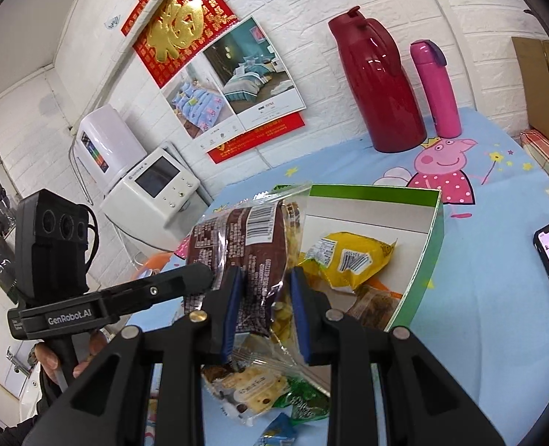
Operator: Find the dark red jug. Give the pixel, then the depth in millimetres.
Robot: (381, 83), 329 millimeters
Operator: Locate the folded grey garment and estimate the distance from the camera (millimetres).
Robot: No folded grey garment in this image
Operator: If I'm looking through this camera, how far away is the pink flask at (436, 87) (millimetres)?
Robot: 279 millimeters
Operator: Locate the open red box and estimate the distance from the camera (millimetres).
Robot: Not in view
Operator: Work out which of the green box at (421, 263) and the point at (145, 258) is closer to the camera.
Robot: The green box at (421, 263)
